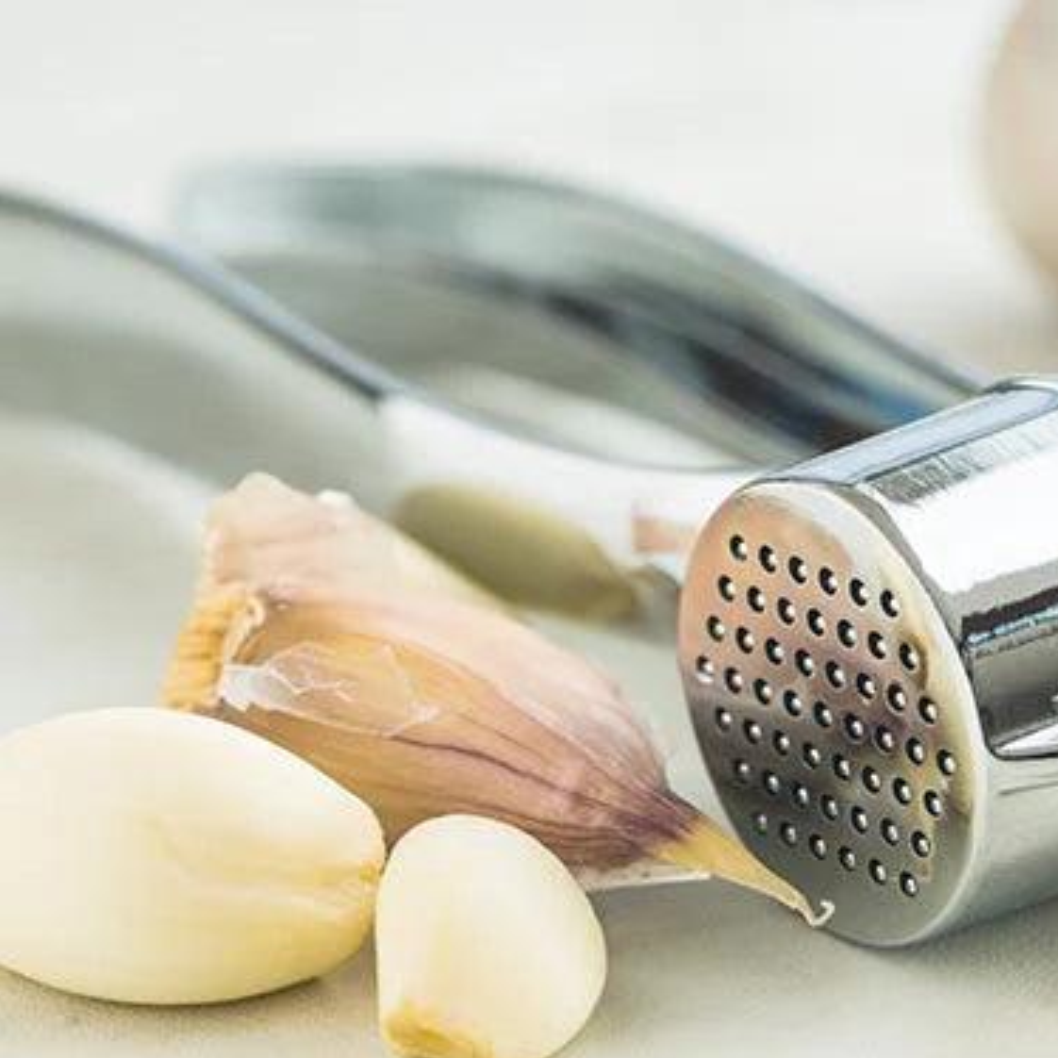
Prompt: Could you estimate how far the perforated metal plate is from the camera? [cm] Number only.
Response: 34.5

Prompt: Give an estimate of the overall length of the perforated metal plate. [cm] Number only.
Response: 3.2

